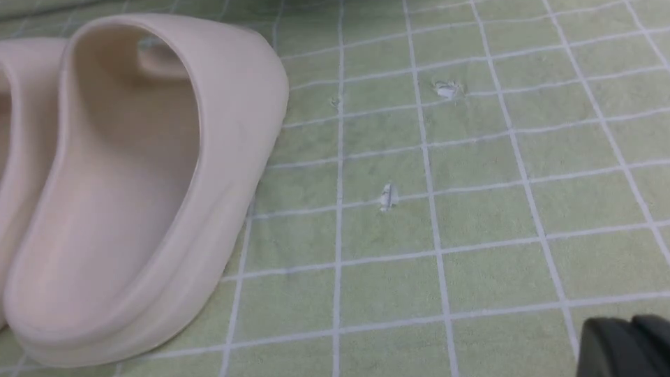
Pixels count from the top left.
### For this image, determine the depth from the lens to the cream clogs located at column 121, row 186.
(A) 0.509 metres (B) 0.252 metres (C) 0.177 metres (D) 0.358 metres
(D) 0.358 metres

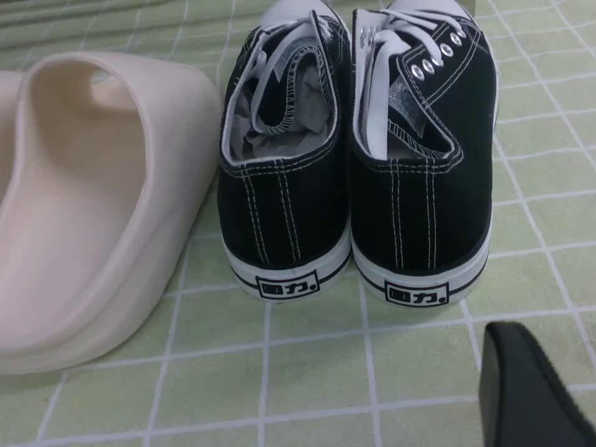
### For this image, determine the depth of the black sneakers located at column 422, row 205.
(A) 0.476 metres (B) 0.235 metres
(B) 0.235 metres

